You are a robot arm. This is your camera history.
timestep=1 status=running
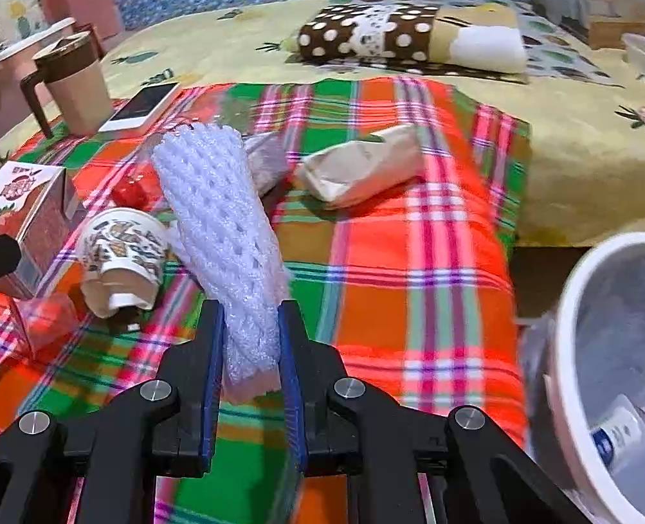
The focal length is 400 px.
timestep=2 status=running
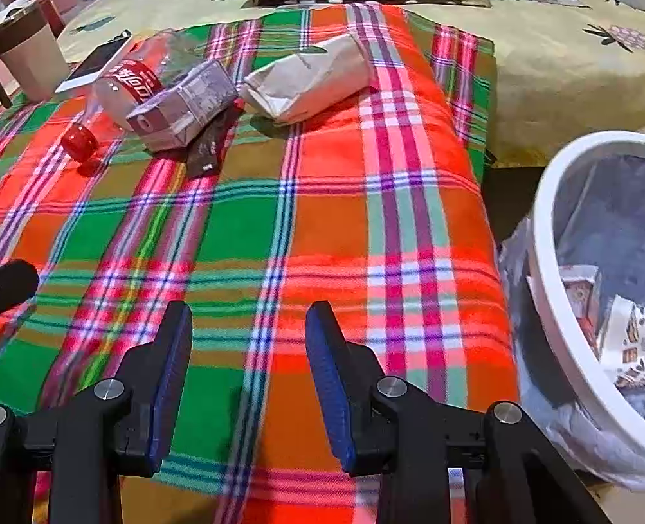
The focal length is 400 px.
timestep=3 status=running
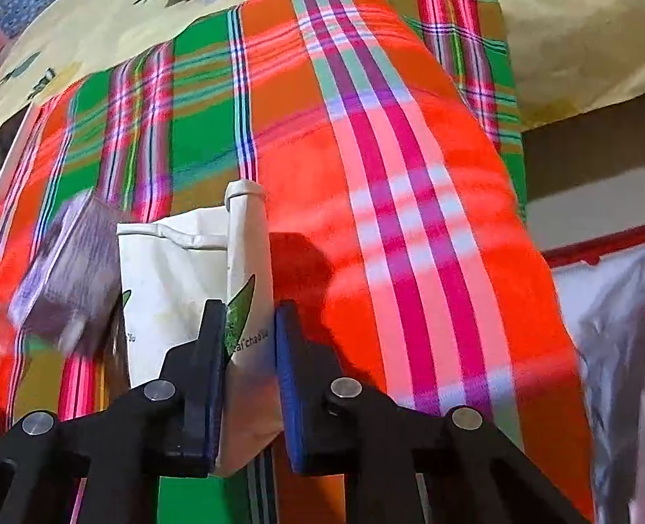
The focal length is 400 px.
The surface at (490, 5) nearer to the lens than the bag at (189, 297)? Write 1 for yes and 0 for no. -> 0
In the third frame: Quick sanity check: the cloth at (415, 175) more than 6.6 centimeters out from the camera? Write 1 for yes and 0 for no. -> 1
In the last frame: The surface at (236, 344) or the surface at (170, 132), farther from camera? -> The surface at (170, 132), it's more distant.
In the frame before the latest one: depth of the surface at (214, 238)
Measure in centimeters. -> Looks like 21.9 centimeters.
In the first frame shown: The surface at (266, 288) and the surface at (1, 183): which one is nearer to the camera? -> the surface at (266, 288)
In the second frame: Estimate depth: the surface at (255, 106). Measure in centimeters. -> It's 25.3 centimeters away.
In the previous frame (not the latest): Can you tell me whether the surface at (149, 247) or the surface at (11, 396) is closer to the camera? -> The surface at (11, 396) is nearer.
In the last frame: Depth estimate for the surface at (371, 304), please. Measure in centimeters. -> That's 14.2 centimeters.
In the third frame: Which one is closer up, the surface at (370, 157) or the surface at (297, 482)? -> The closer one is the surface at (297, 482).
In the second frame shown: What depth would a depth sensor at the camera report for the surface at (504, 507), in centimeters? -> It's roughly 5.6 centimeters from the lens.
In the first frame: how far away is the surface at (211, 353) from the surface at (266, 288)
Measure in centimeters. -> The distance is about 3.4 centimeters.
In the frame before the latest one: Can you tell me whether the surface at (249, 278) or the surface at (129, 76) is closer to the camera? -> That's the surface at (249, 278).
